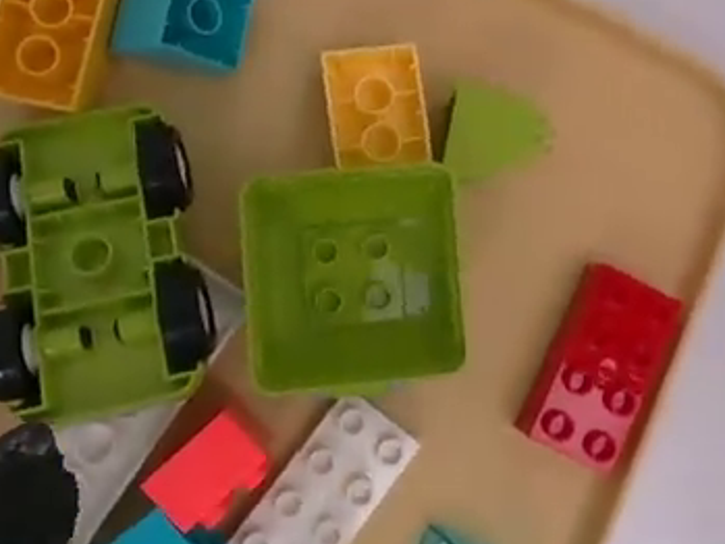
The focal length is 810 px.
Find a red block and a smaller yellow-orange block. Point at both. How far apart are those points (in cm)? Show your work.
Red block: at (599, 368), depth ≈ 27.4 cm
Smaller yellow-orange block: at (379, 109), depth ≈ 27.3 cm
Offset in the image plane ≈ 11.5 cm
Depth offset = 27.4 − 27.3 = 0.1 cm
Straight-line distance = √(offset in the image plane² + depth offset²) = √(11.5² + 0.1²) = 11.5 cm
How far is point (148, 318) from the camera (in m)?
0.242
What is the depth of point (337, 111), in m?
0.272
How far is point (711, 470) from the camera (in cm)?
29.9
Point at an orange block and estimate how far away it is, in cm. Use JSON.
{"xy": [52, 7], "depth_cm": 26.4}
